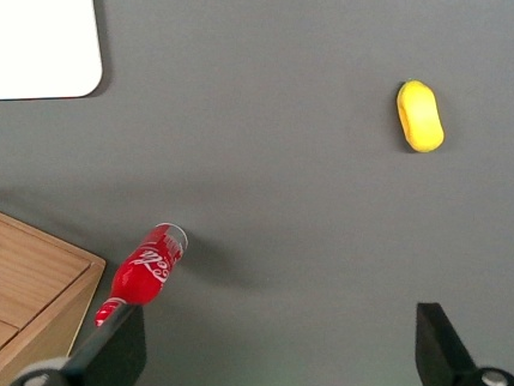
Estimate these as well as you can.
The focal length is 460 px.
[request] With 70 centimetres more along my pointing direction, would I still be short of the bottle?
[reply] no
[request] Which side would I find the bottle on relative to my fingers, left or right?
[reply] To grasp the bottle, the jaws have to slide left.
